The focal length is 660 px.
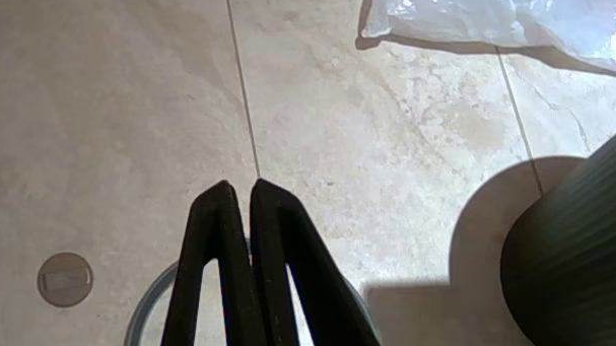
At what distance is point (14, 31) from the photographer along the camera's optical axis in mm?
765

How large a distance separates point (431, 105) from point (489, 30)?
4.30 inches

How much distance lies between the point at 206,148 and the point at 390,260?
0.775ft

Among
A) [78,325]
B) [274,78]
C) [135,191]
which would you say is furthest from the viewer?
[274,78]

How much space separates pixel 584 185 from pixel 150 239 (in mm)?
408

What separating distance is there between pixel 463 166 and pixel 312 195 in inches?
6.92

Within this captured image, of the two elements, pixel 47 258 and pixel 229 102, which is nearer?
pixel 47 258

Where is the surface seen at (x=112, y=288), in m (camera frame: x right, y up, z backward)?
(-0.206, -0.121, -0.668)

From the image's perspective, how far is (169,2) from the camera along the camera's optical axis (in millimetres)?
817

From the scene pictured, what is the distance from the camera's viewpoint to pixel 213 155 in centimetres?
74.8

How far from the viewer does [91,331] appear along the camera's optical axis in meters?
0.65

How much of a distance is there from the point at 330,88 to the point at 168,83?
189 mm

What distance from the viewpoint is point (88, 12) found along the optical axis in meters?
0.79

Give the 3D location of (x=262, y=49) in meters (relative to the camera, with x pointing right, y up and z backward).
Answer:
(-0.058, 0.147, -0.813)

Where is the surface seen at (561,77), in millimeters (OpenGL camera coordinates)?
(292, 110, -862)

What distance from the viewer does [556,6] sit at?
818 mm

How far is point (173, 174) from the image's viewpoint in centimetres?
73.1

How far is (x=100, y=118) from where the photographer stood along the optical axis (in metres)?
0.74

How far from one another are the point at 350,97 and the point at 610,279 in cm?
36.2

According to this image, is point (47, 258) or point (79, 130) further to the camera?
point (79, 130)

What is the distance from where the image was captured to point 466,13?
0.83 metres

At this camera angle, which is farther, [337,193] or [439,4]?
[439,4]

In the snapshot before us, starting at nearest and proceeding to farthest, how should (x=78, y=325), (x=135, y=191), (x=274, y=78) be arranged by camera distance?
(x=78, y=325) < (x=135, y=191) < (x=274, y=78)
